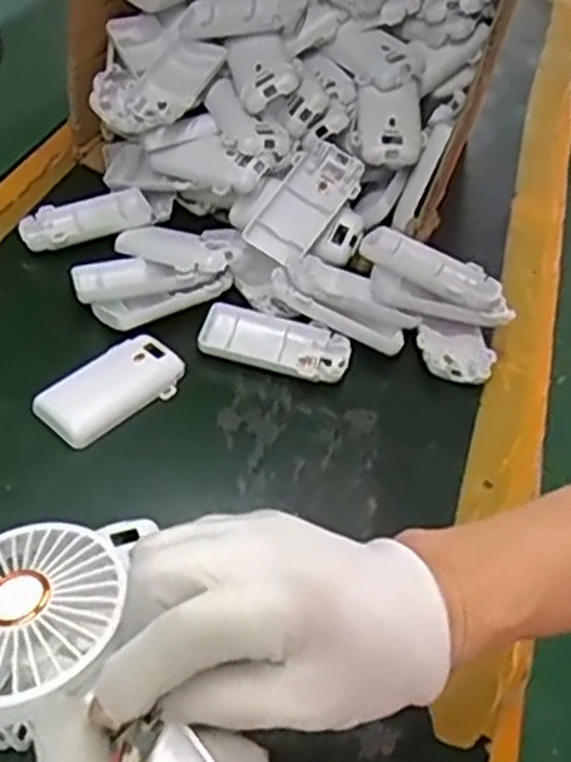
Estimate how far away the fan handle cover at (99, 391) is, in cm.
51.1
